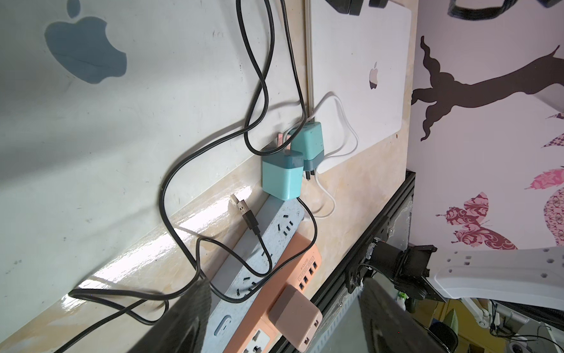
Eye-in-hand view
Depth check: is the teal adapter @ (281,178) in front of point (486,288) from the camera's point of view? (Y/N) Y
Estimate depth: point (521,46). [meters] 0.439 m
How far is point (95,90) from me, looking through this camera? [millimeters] 120 mm
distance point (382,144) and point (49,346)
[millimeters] 507 mm
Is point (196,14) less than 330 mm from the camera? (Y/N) Y
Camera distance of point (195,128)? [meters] 0.163 m
